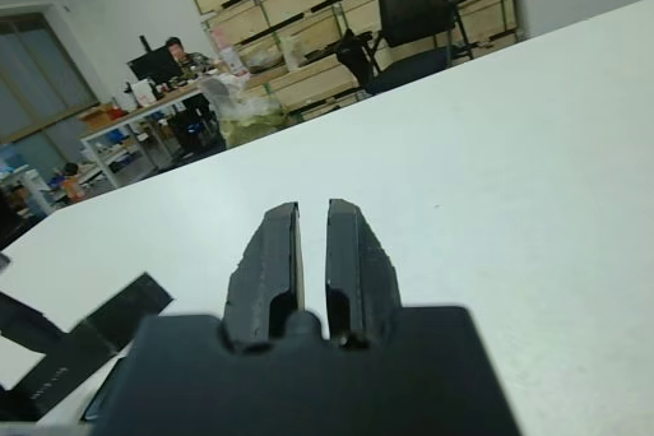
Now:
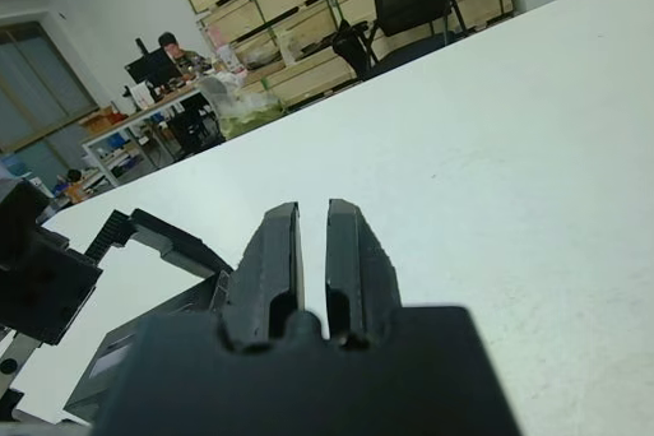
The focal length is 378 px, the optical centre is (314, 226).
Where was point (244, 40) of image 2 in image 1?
[248, 43]
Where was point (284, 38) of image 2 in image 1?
[288, 44]
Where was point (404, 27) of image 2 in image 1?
[408, 39]
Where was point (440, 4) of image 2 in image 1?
[444, 18]
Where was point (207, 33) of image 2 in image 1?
[211, 34]
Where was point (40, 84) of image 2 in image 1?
[40, 76]
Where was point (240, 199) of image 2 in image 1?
[240, 212]
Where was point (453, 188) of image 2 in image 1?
[455, 219]
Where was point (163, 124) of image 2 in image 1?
[163, 121]
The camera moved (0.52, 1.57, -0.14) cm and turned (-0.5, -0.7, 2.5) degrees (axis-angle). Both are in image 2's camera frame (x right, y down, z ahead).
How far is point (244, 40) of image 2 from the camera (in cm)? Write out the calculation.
Same point in image 1: (248, 43)
Lens distortion: small
Without the rotation = (248, 43) rotated by (0.5, 0.7, -2.5) degrees = (244, 42)
Parallax in y = 42 - 40 = 2 px, too small to triangulate
Depth ≈ 250.2 cm
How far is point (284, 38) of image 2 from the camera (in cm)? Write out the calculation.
Same point in image 1: (288, 44)
Lens distortion: small
Without the rotation = (288, 44) rotated by (0.5, 0.7, -2.5) degrees = (285, 41)
Parallax in y = 41 - 38 = 3 px, too small to triangulate
Depth ≈ 242.4 cm
